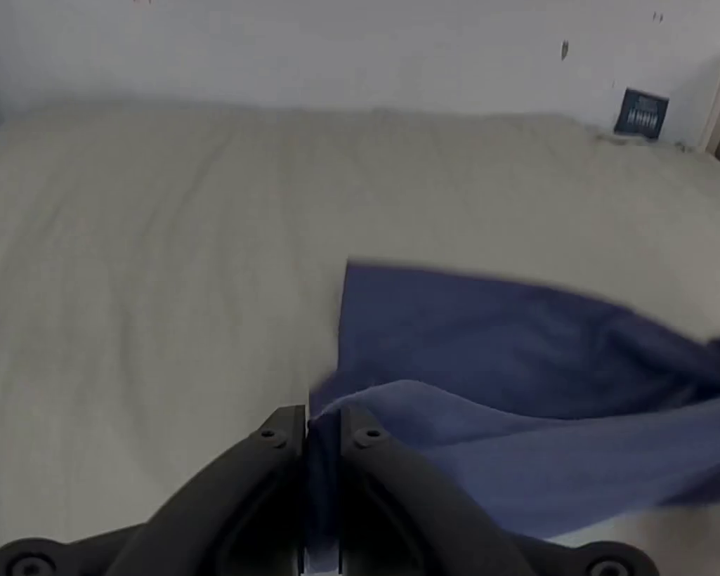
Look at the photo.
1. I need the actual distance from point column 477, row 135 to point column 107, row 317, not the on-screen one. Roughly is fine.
They're about 0.69m apart.
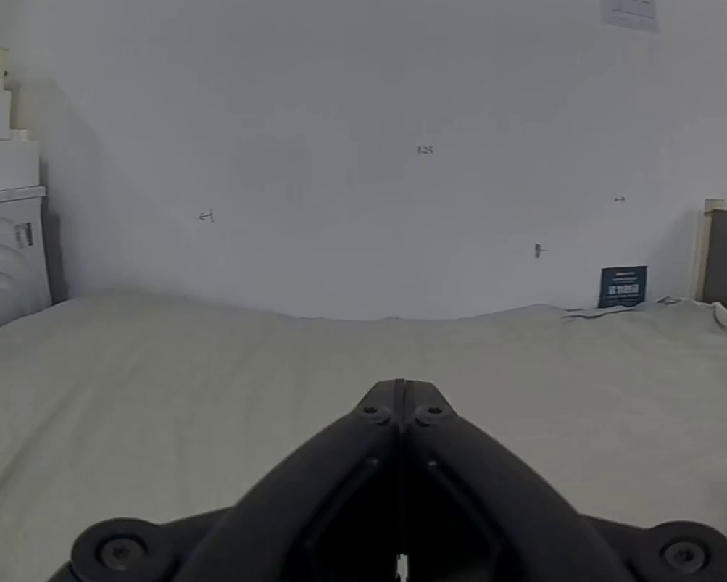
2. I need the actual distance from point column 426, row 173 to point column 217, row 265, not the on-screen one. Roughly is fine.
They're about 0.68m apart.
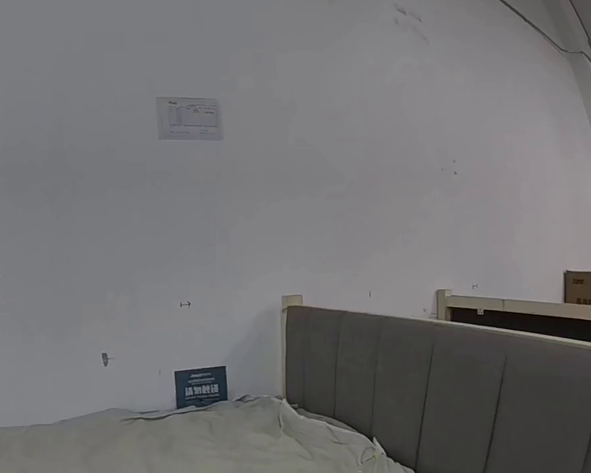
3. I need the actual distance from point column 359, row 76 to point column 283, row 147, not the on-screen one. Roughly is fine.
They're about 0.58m apart.
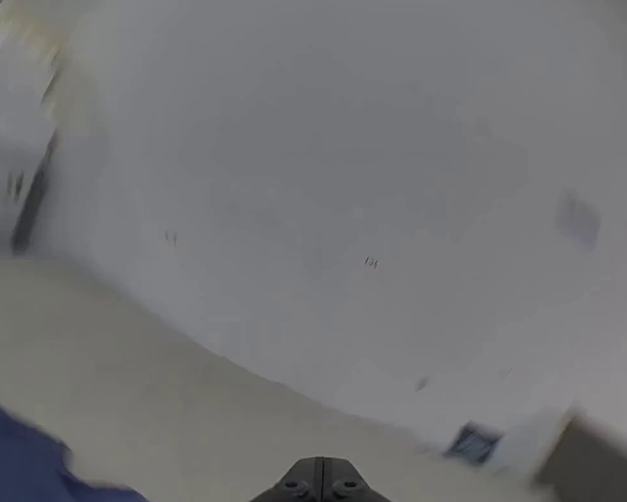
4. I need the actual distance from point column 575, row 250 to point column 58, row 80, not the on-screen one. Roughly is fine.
They're about 2.24m apart.
